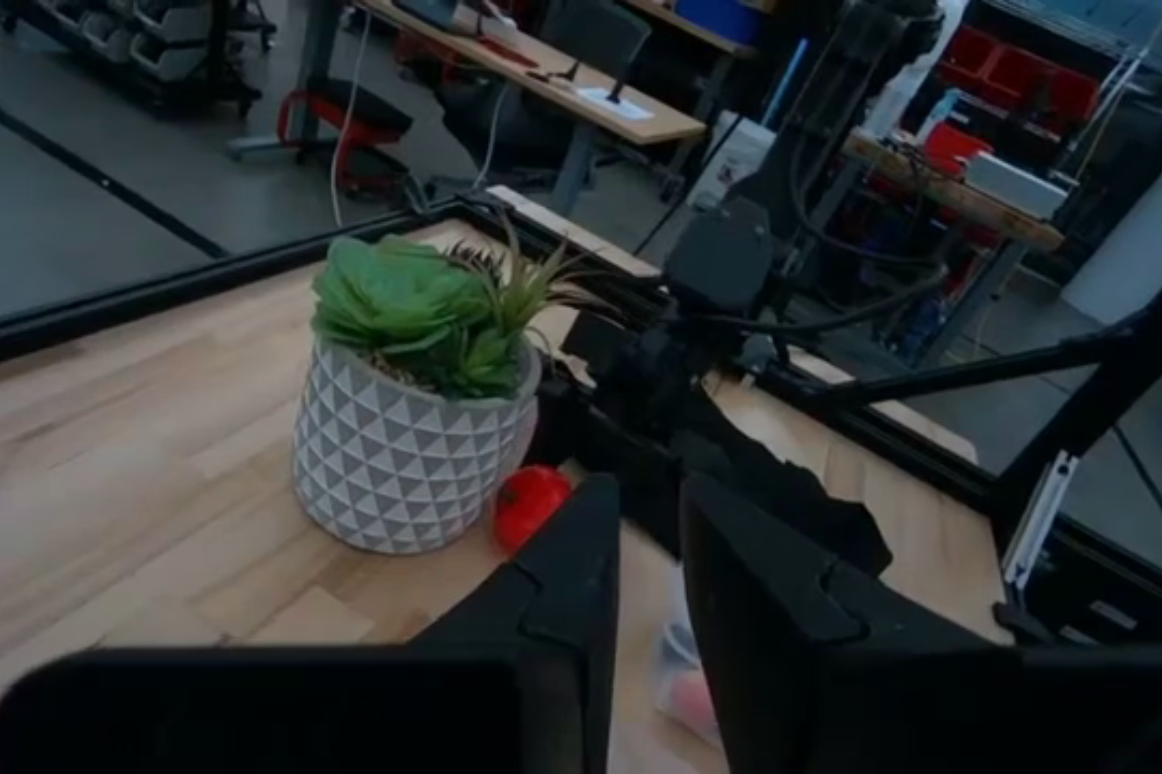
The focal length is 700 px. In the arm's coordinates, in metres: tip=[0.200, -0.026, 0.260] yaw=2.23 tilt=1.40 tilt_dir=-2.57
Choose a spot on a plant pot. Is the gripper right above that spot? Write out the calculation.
Plant pot: pixel (405, 454)
Where the gripper would land: below the image
Gap right in the image ~ -0.032 m
Gap up in the image ~ 0.227 m
Image right, in the arm's axes = (cos(yaw), sin(yaw)) = (cos(2.23), sin(2.23)) = (-0.612, 0.790)
Image up, in the arm's axes = (-sin(yaw), cos(yaw)) = (-0.790, -0.612)
Move = gap right * image right + gap up * image up = -0.032 * (-0.612, 0.790) + 0.227 * (-0.790, -0.612) = (-0.160, -0.164) m
New position = tip + move = (0.200, -0.026) + (-0.160, -0.164) = (0.040, -0.190) m
Length of the move = sqrt((-0.160)**2 + (-0.164)**2) = 0.229 m
Lined up (within 0.02 m)? 0.229 >= 0.02, so no
